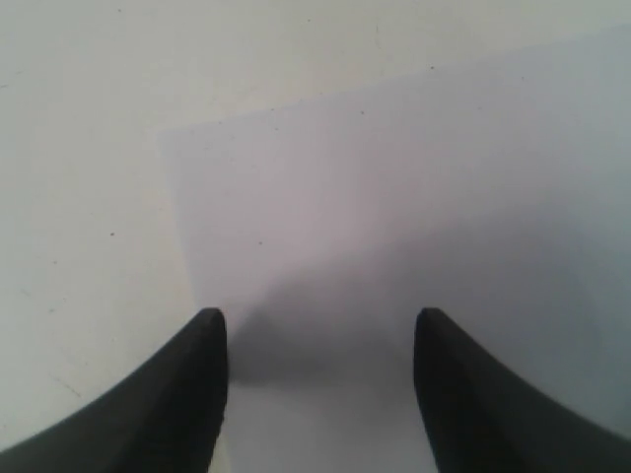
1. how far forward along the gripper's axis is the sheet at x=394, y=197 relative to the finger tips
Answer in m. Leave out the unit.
0.031
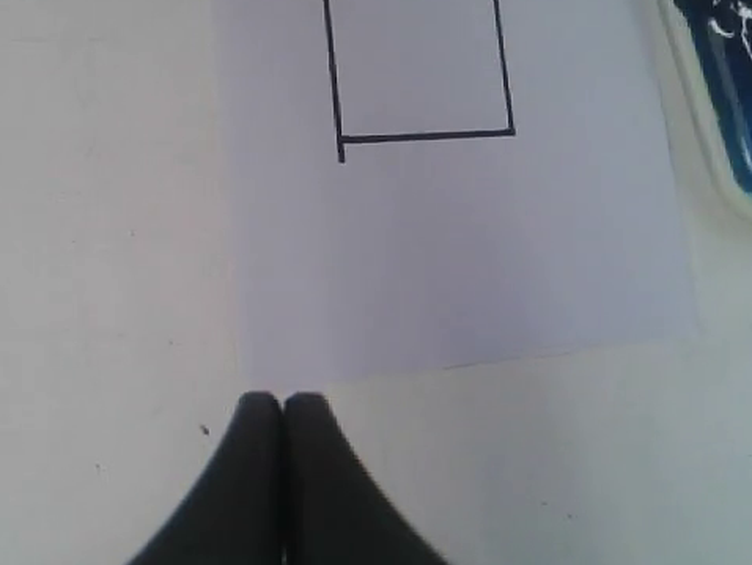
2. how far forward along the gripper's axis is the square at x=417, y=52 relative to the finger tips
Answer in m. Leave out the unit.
0.239
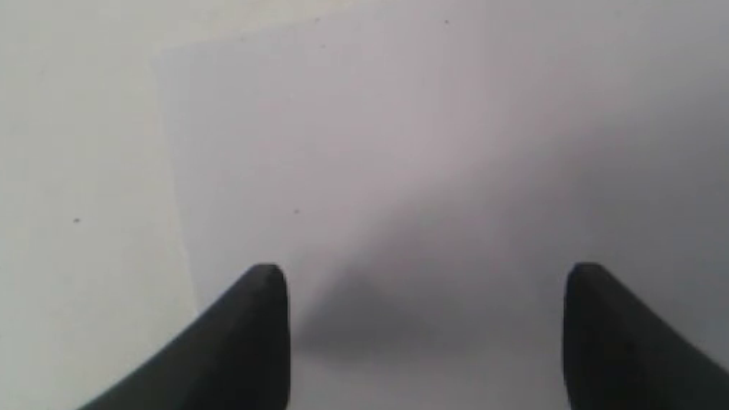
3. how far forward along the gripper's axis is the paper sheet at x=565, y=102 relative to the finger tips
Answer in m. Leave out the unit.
0.035
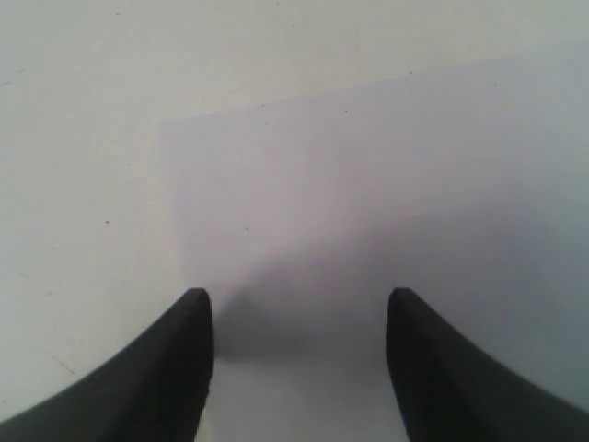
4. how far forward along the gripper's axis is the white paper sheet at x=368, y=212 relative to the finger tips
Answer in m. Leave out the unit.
0.027
